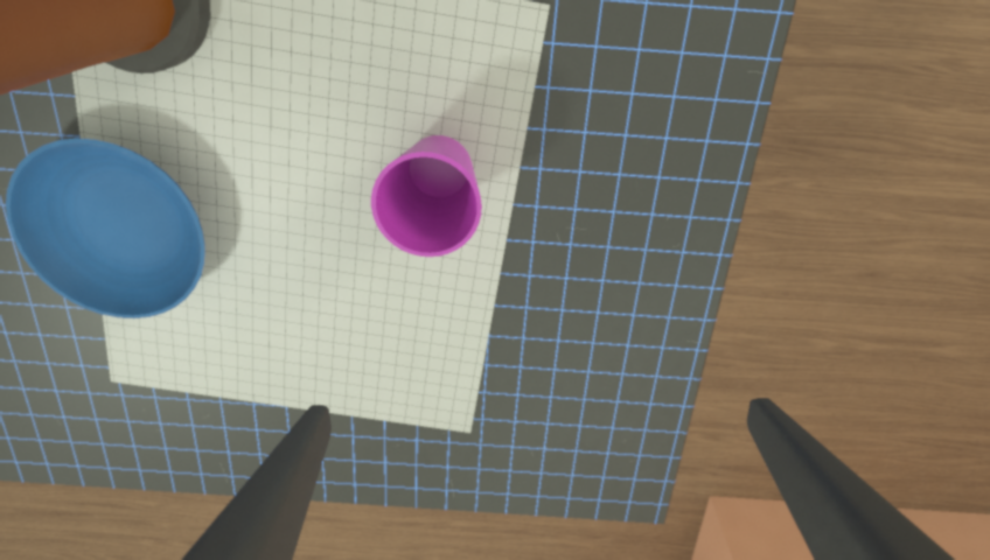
1. To reach the spot at column 639, row 103, how far do I go left or right, up or down, forward or back, in inches? No need to be exact. Format: JSON Use signs: + is left and down and forward.
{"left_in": -4, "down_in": -1, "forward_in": 13}
2. Need the left-right offset of the cup wrt the fingertips. Give it in inches. No need to be exact. Format: JSON Positive means left.
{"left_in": 2}
3. What lateral offset do the fingertips have to make up to be aligned with the spot at column 370, row 401, in inches? No need to be exact. Format: JSON Positive means left.
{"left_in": 5}
4. How far from the camera would you say the cup is, in inches? No need to be exact. Format: JSON
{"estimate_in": 18}
5. Does the TCP fall short of the spot at column 370, row 401 after 20 inches along its heading? Format: JSON
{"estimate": false}
6. Check whether the spot at column 341, row 305 sits less than 30 inches away from the jaw tips. Format: JSON
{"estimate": true}
